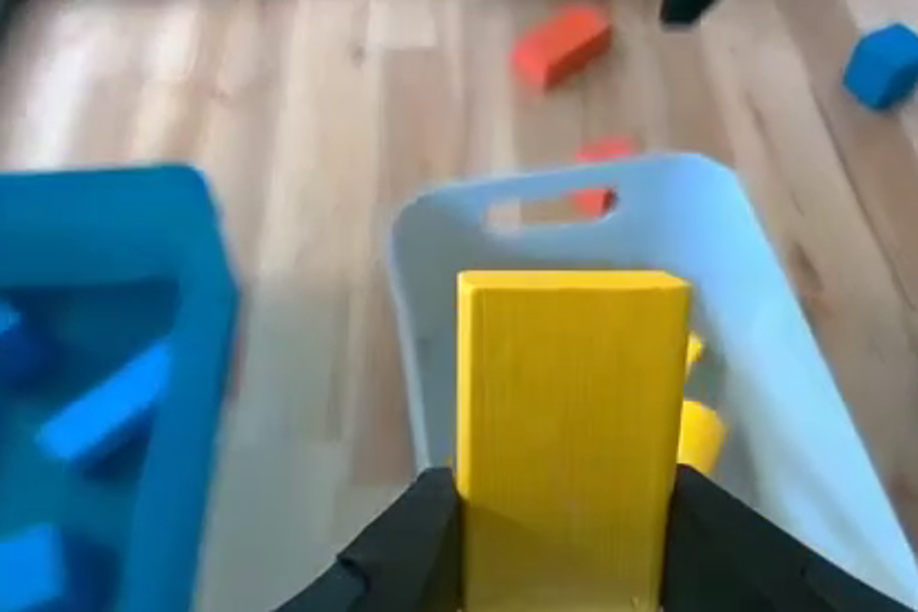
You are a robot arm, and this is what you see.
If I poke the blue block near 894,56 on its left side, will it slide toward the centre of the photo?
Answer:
no
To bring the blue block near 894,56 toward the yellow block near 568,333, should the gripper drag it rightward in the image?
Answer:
no
